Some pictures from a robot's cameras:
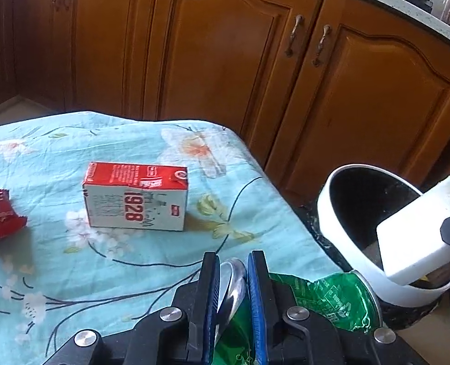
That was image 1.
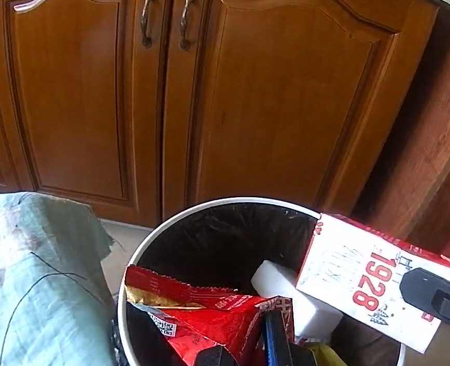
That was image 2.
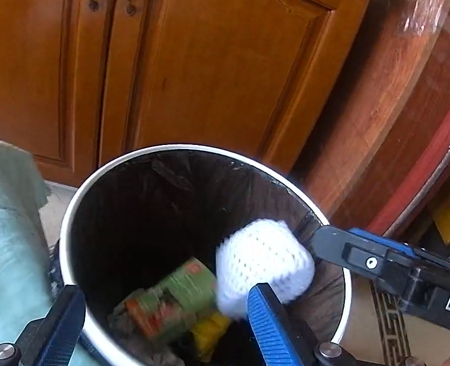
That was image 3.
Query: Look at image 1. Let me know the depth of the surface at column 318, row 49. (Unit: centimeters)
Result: 64.1
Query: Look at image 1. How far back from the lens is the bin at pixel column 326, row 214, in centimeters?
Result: 30.0
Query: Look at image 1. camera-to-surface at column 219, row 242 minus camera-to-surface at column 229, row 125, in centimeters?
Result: -61.5
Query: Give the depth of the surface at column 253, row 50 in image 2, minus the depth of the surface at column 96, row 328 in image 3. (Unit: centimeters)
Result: 42.6
